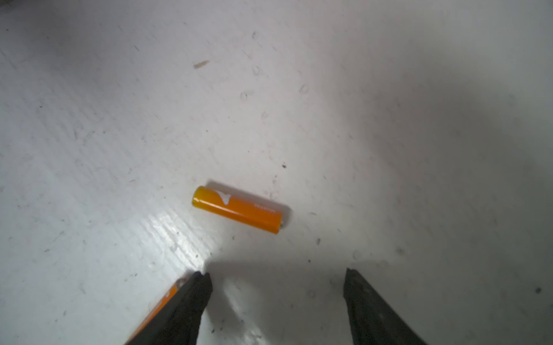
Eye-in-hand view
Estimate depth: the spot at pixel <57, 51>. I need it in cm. 10.2
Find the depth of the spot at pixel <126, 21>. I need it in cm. 10.3
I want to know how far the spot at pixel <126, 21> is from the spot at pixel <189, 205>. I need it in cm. 9.8
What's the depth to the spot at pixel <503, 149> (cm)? 10.1
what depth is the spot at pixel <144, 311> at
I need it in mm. 96
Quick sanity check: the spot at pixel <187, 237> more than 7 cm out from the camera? Yes
